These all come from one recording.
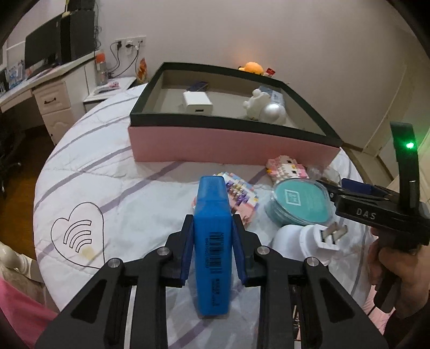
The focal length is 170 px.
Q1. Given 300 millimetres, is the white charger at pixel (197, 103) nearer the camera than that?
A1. Yep.

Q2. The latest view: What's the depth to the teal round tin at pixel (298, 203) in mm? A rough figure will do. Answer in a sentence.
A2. In camera coordinates, the teal round tin at pixel (298, 203) has a depth of 138 millimetres.

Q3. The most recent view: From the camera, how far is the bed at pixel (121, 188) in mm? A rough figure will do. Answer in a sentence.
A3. The bed at pixel (121, 188) sits 144 millimetres from the camera.

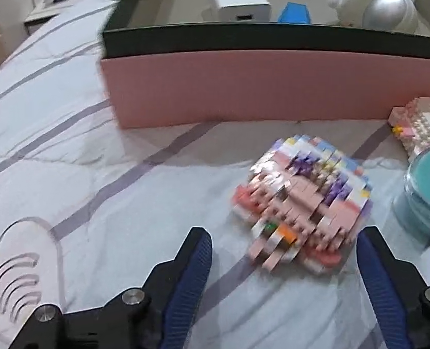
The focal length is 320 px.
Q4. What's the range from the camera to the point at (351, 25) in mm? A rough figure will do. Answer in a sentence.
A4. The point at (351, 25) appears at a camera distance of 211 millimetres.

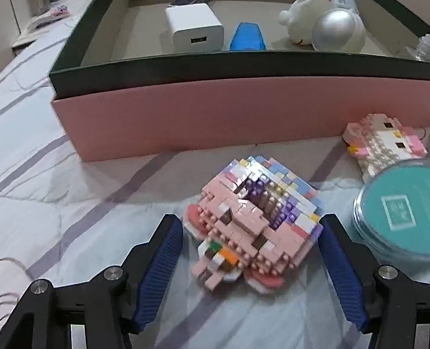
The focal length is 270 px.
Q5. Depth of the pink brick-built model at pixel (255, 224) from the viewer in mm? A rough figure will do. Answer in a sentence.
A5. The pink brick-built model at pixel (255, 224) sits 103 millimetres from the camera.

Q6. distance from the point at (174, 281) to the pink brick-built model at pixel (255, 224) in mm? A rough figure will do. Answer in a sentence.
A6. Taking depth into account, the point at (174, 281) and the pink brick-built model at pixel (255, 224) are 42 millimetres apart.

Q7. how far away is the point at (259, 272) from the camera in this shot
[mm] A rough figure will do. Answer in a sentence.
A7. The picture puts the point at (259, 272) at a depth of 102 millimetres.

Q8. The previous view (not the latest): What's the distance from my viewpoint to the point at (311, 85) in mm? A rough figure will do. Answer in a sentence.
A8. The distance from the camera to the point at (311, 85) comes out to 151 millimetres.

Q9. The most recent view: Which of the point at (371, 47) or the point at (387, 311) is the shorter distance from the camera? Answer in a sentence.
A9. In the depth comparison of the point at (371, 47) and the point at (387, 311), the closer one is the point at (387, 311).

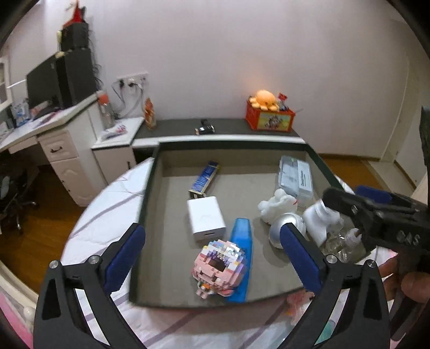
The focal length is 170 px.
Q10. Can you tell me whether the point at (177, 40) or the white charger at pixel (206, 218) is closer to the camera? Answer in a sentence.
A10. Of the point at (177, 40) and the white charger at pixel (206, 218), the camera is closer to the white charger at pixel (206, 218).

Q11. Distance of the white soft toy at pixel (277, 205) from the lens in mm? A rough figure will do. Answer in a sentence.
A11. Measured from the camera, the white soft toy at pixel (277, 205) is 182 millimetres away.

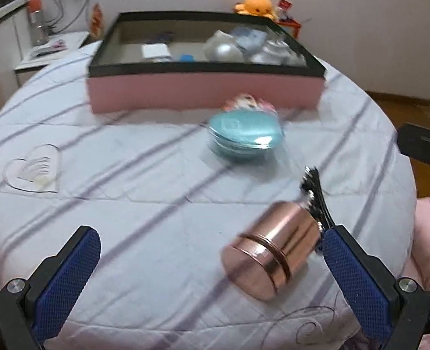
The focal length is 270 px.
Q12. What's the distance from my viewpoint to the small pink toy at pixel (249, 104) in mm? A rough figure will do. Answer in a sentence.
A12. The scene depth at the small pink toy at pixel (249, 104) is 280 millimetres.

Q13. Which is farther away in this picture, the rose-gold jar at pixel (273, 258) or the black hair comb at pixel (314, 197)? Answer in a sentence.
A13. Of the rose-gold jar at pixel (273, 258) and the black hair comb at pixel (314, 197), the camera is farther from the black hair comb.

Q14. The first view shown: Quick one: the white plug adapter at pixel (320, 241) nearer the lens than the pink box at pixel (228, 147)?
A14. Yep.

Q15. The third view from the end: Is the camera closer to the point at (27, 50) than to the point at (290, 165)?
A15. Nope.

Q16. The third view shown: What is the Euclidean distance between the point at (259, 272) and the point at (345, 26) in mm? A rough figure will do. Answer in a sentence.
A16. The estimated distance from the point at (345, 26) to the point at (259, 272) is 178 millimetres.

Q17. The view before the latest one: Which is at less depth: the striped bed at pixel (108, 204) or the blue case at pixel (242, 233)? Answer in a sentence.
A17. Weighing the striped bed at pixel (108, 204) against the blue case at pixel (242, 233) for camera distance, the nearer is the blue case.

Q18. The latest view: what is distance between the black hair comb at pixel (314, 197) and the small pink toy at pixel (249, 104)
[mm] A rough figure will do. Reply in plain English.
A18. Straight-line distance, the black hair comb at pixel (314, 197) to the small pink toy at pixel (249, 104): 124 millimetres.

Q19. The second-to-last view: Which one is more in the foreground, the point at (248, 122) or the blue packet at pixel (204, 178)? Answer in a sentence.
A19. For the point at (248, 122) versus the blue packet at pixel (204, 178), closer to the camera is the blue packet at pixel (204, 178).

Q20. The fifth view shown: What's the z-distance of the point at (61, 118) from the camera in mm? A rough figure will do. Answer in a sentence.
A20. The camera is separated from the point at (61, 118) by 267 millimetres.

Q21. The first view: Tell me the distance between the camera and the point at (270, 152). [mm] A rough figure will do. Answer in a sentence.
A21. Looking through the camera, the point at (270, 152) is about 185 millimetres away.

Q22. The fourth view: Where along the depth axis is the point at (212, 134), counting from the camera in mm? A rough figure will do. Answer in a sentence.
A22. The point at (212, 134) lies at roughly 1023 millimetres from the camera.

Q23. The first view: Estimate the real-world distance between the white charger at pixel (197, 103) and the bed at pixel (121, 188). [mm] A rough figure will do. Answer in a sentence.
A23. The direct distance between the white charger at pixel (197, 103) and the bed at pixel (121, 188) works out to 157 millimetres.

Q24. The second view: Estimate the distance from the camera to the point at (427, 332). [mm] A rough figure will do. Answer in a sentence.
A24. The picture puts the point at (427, 332) at a depth of 57 millimetres.

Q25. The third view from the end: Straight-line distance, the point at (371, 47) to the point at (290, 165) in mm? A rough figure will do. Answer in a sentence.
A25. The real-world distance between the point at (371, 47) and the point at (290, 165) is approximately 188 millimetres.

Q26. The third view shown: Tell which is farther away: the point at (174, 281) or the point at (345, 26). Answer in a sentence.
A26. When the point at (174, 281) and the point at (345, 26) are compared by camera distance, the farther is the point at (345, 26).

